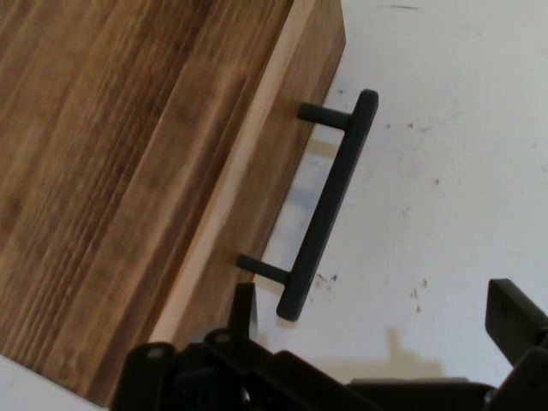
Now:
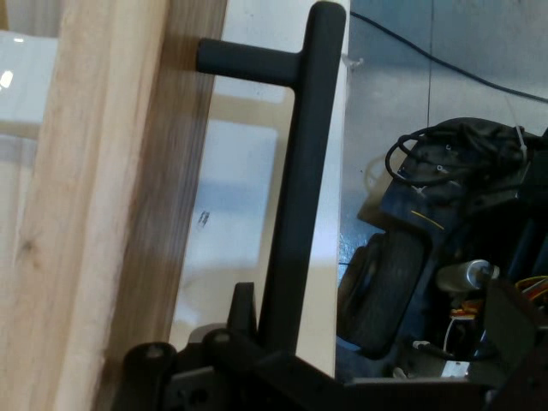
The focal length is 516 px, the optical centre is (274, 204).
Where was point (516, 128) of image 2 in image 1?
out of view
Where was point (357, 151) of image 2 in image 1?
out of view
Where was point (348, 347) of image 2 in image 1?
out of view
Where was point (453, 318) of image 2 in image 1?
out of view
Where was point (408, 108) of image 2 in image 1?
out of view
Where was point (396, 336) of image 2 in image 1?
out of view
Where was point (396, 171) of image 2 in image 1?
out of view
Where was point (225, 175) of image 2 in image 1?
out of view
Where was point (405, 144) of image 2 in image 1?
out of view
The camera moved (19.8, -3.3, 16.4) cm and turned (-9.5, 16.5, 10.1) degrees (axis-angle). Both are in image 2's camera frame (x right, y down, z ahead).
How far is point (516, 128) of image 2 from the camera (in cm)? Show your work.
Match in image 1: out of view, so can't triangulate
Estimated depth: about 67.6 cm
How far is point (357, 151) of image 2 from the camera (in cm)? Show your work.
Match in image 1: out of view, so can't triangulate
Estimated depth: about 82.1 cm
